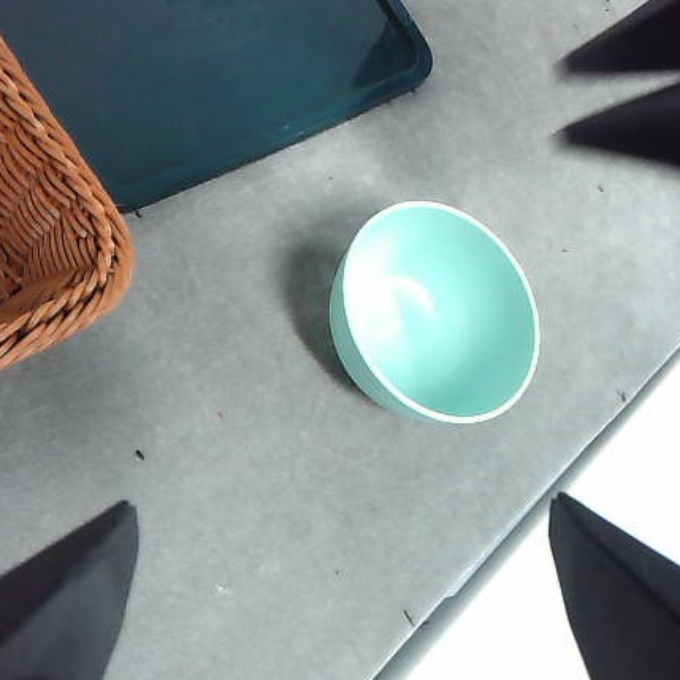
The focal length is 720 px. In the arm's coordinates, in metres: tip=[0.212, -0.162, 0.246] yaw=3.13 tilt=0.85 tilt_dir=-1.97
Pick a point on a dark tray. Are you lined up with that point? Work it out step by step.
Dark tray: at (181, 73)
Going straight down, the gripper lands at: (143, 605)
Error right in the picture ~ -0.011 m (measured in the arm's xy plane; from this camera angle, the point appears right of the landing spot)
Error up in the picture ~ 0.276 m
Picture right, in the arm's axes = (cos(yaw), sin(yaw)) = (cos(3.13), sin(3.13)) = (-1.000, 0.012)
Picture up, in the arm's axes = (-sin(yaw), cos(yaw)) = (-0.012, -1.000)
Move = error right * picture right + error up * picture up = -0.011 * (-1.000, 0.012) + 0.276 * (-0.012, -1.000) = (0.008, -0.276) m
Target = tip + move = (0.212, -0.162) + (0.008, -0.276) = (0.220, -0.438) m
Length of the move = sqrt(0.008**2 + (-0.276)**2) = 0.276 m
Lined up (within 0.02 m)? 0.276 >= 0.02, so no
